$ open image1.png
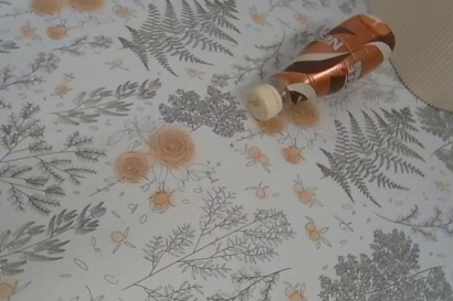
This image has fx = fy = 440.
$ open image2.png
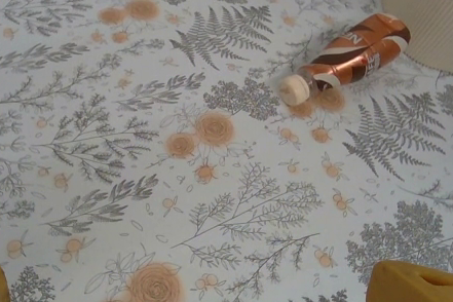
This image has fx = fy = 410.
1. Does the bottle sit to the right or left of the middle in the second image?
right
